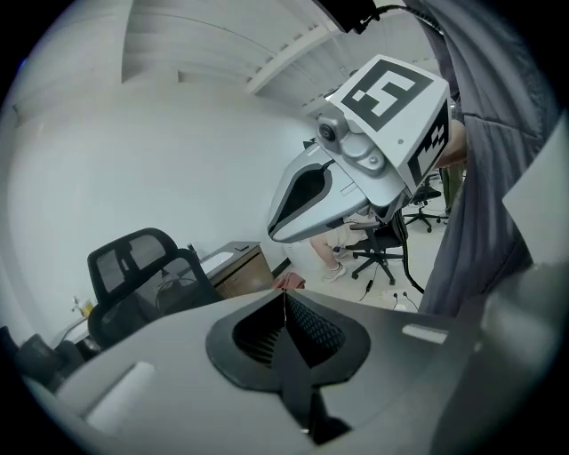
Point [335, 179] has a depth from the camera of 4.4 in.
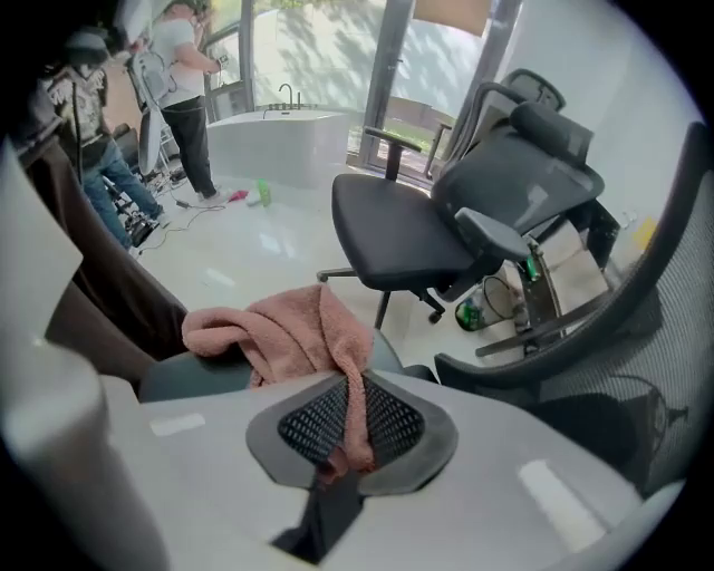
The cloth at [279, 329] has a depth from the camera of 4.4 in.
